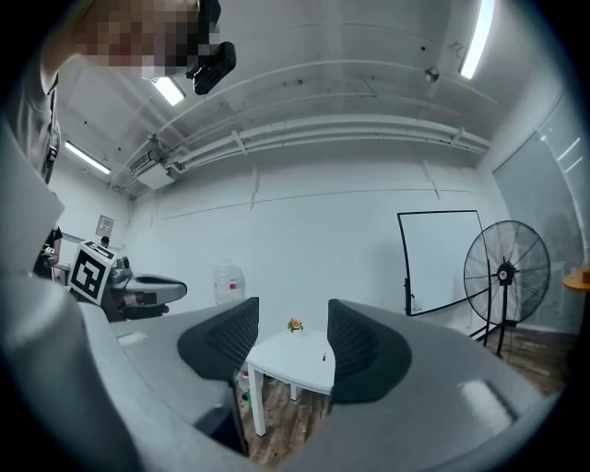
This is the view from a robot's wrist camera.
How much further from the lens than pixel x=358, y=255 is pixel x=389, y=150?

28 cm

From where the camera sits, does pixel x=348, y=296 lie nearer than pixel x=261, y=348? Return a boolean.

false

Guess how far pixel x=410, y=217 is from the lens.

103 cm

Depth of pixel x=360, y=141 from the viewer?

175 cm

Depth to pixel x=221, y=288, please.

131 cm

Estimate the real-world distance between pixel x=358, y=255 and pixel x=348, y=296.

42 cm

